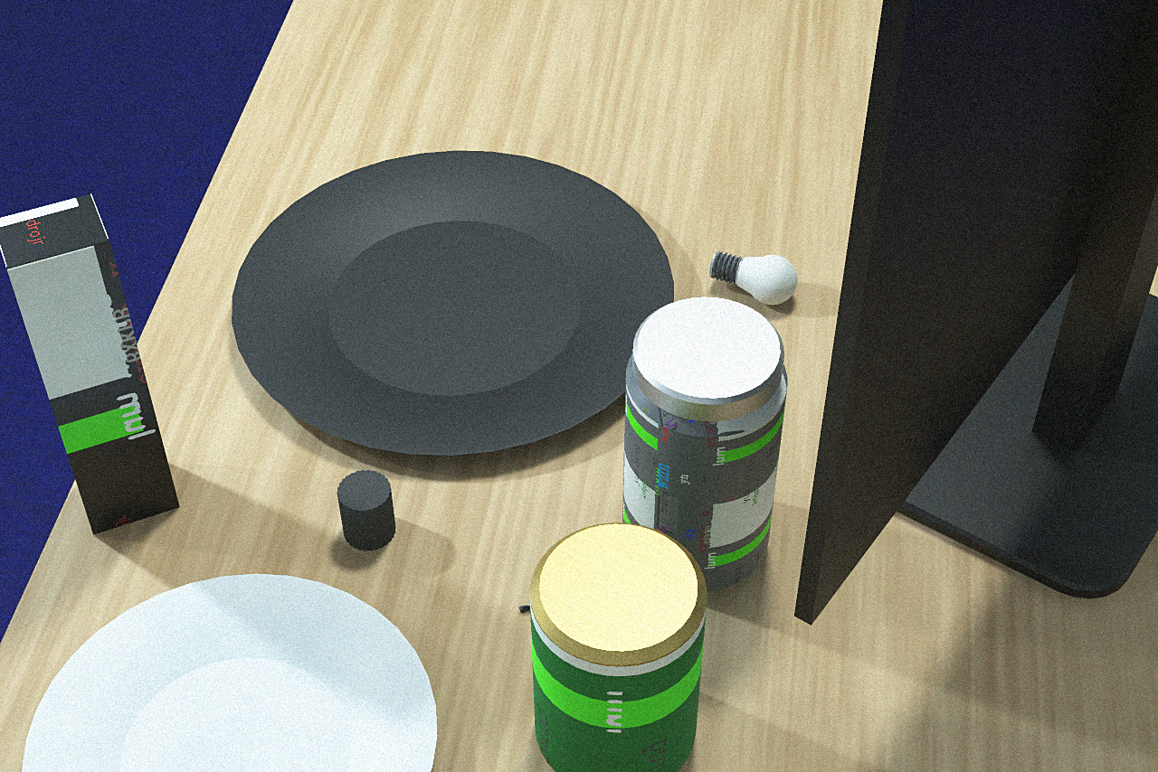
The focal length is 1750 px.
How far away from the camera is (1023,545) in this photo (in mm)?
870

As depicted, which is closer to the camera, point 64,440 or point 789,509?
point 64,440

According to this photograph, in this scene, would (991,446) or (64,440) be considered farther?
(991,446)

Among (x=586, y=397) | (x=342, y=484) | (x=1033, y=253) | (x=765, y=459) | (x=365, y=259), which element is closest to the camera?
(x=1033, y=253)

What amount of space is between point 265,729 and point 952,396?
345 mm

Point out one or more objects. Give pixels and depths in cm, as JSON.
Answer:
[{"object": "jar", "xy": [706, 432], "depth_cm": 77.4}, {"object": "can", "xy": [617, 650], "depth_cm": 70.7}]

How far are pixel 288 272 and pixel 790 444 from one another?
305 mm

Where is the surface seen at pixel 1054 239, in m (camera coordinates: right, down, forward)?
(0.211, -0.065, 0.777)

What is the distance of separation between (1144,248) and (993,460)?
143 millimetres

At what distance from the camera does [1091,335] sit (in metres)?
0.858

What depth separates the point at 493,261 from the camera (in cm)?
102.4

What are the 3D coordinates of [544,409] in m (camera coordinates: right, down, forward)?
(-0.019, 0.012, 0.932)

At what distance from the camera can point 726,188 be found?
42.34 inches

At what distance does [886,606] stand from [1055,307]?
232mm

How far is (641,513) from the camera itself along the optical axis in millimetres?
834

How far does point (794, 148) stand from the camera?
110.2 cm

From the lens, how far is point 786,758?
0.798 metres

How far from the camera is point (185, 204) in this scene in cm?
212.3
